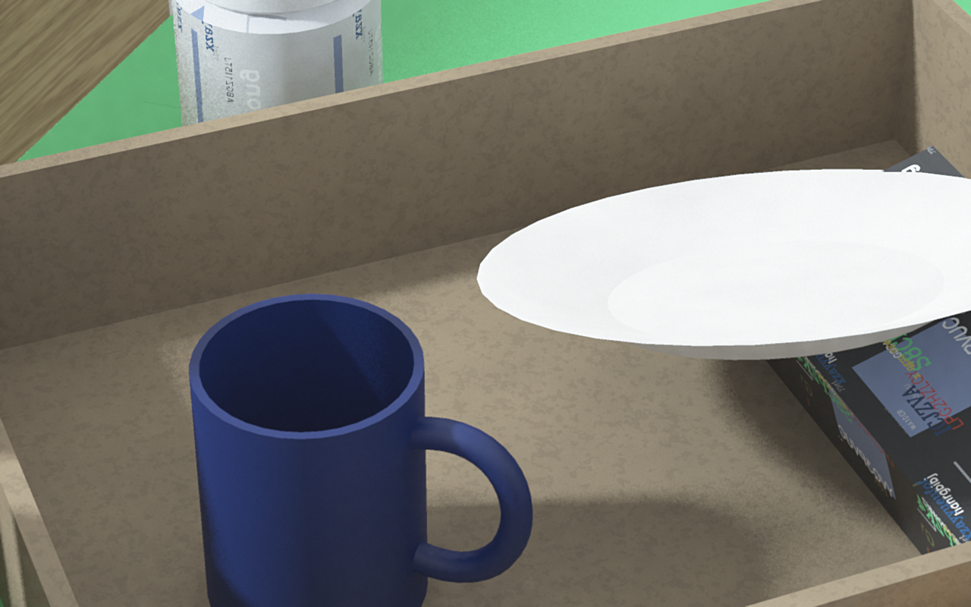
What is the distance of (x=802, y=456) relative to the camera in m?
0.898

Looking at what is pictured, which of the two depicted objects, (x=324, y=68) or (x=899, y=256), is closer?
(x=899, y=256)

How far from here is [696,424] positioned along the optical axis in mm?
912

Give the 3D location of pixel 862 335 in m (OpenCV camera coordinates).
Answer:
(0.114, 0.010, 0.800)

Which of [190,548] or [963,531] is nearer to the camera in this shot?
[963,531]

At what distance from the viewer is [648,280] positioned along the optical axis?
2.910ft

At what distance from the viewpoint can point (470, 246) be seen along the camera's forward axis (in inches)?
39.20

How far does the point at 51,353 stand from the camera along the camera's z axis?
37.14 inches

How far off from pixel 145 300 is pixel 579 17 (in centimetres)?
27.1

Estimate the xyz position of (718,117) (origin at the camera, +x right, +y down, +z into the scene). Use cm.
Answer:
(8.9, -7.1, 101.3)

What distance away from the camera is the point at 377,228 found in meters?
0.979

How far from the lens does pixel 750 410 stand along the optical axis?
918mm

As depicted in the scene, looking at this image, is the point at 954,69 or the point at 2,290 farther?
the point at 954,69

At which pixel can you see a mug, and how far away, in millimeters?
[334, 482], 778 millimeters

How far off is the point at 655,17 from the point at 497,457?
395 millimetres

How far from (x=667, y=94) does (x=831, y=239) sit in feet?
0.378

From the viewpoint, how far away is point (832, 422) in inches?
34.99

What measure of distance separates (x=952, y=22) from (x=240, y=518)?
14.11 inches
